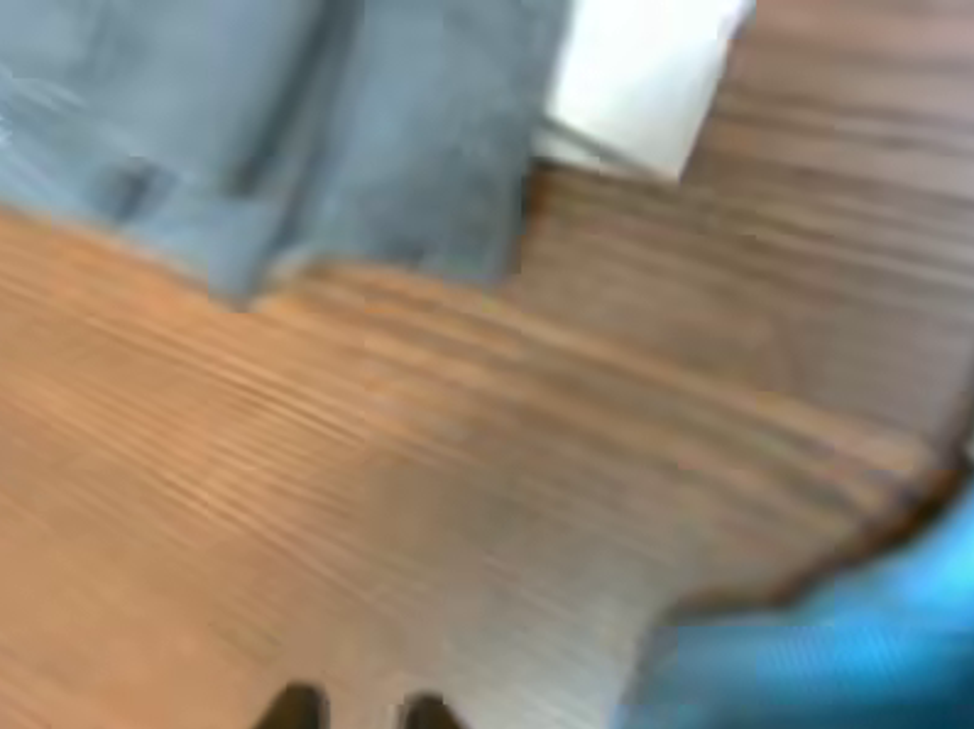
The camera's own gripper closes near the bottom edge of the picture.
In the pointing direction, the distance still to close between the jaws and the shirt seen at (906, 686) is 3.7 cm.
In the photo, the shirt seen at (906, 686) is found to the right of the gripper.
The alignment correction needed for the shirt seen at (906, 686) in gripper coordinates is 9.7 cm to the right and 2.9 cm down.
